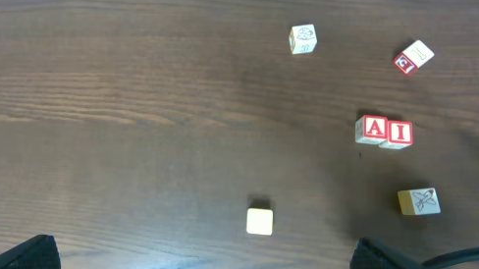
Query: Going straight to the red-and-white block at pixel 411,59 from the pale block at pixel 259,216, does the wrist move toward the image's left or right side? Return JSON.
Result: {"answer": "right"}
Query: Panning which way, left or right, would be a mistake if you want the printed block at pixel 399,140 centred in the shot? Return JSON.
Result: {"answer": "left"}
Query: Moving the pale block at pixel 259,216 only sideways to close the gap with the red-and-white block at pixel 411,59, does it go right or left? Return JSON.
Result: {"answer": "right"}
